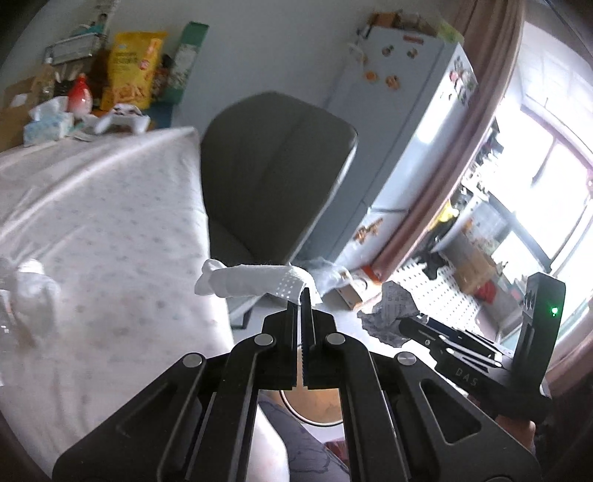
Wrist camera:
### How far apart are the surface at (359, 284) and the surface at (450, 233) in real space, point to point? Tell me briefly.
It's about 1.505 m.

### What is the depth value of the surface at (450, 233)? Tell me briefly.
That's 2.025 m.

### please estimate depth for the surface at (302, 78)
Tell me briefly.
0.912 m, roughly.

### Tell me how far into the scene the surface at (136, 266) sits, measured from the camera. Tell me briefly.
That's 0.199 m.

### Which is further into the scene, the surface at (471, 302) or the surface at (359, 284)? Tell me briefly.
The surface at (471, 302) sits farther back.

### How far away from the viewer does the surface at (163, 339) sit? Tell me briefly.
The camera is 0.161 m from the surface at (163, 339).

